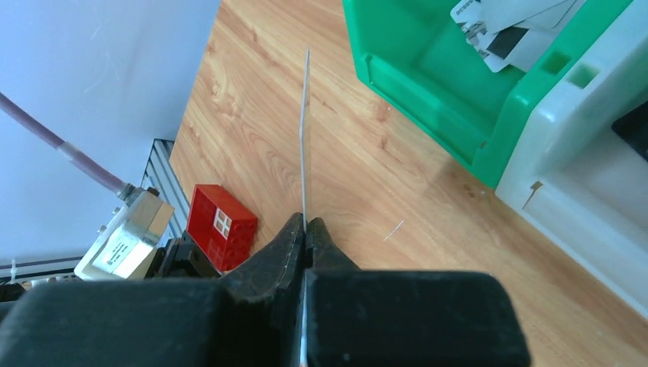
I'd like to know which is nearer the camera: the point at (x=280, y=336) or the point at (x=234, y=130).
The point at (x=280, y=336)

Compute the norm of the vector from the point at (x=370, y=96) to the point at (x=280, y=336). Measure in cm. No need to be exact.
Around 23cm

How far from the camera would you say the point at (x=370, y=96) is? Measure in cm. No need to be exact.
Around 26cm

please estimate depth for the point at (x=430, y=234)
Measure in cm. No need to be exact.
Around 22cm

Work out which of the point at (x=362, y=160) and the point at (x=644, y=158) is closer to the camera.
The point at (x=644, y=158)

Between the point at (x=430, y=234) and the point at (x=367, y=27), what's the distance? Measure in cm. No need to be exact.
Around 14cm

